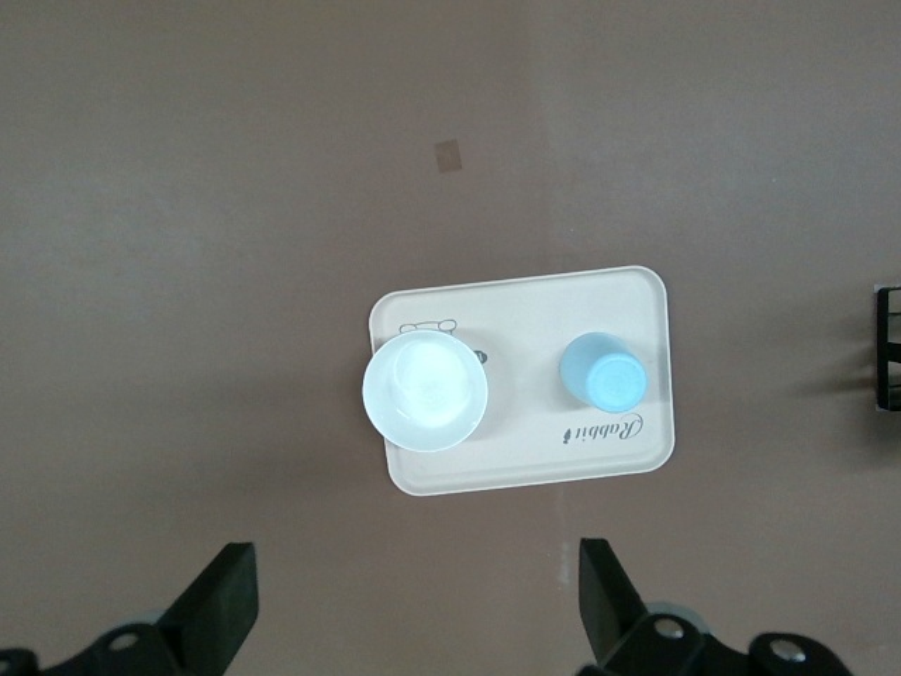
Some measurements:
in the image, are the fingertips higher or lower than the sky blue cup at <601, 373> lower
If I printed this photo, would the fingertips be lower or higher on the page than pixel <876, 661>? higher
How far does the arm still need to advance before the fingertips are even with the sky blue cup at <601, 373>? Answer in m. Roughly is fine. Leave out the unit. 0.32
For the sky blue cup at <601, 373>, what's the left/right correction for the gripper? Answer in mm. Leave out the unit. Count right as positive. 141
